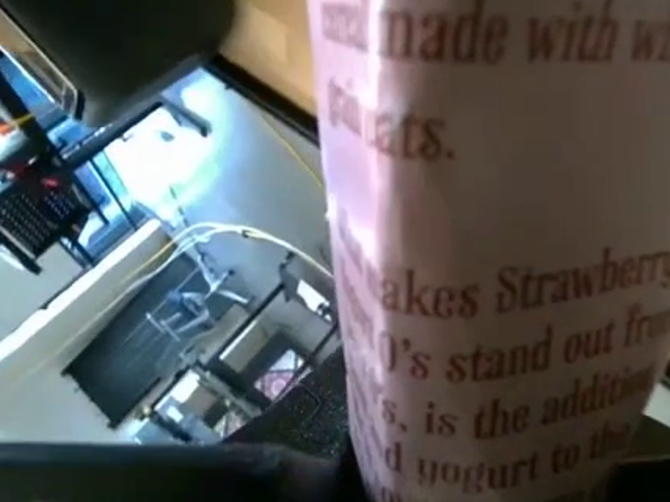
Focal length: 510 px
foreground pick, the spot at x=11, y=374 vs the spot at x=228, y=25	The spot at x=228, y=25
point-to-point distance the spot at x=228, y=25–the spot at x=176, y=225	433cm
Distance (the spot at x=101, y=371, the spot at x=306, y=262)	191cm
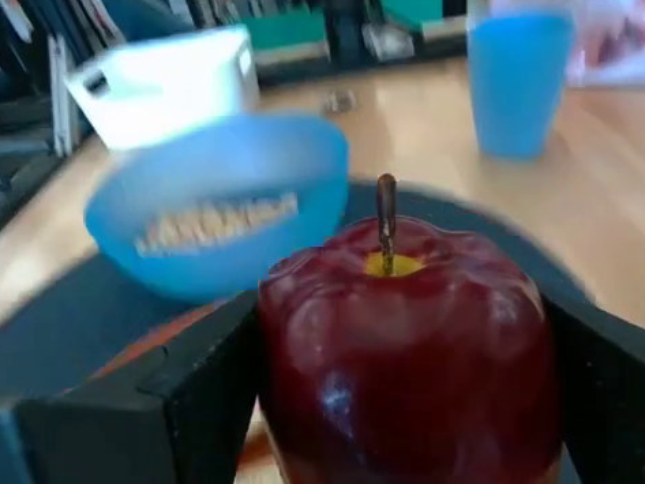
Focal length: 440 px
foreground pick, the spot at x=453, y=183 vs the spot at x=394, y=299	The spot at x=394, y=299
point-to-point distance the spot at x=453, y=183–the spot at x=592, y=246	12cm
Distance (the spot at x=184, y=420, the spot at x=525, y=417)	6cm
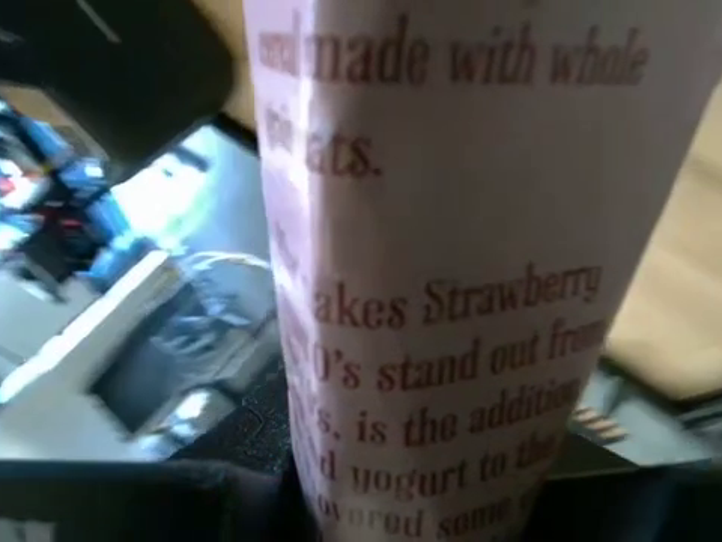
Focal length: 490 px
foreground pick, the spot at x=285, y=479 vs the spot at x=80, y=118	The spot at x=285, y=479
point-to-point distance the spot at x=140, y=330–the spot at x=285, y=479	463cm
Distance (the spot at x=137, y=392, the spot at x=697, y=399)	426cm
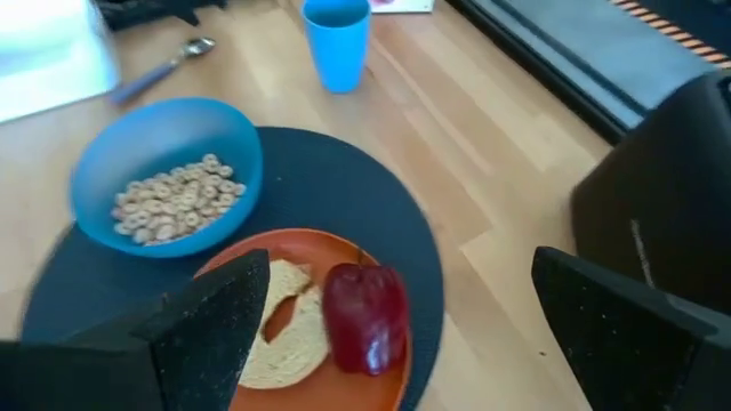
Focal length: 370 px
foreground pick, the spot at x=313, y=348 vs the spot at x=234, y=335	The spot at x=234, y=335
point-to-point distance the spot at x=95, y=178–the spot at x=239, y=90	21cm
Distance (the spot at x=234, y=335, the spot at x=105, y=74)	53cm
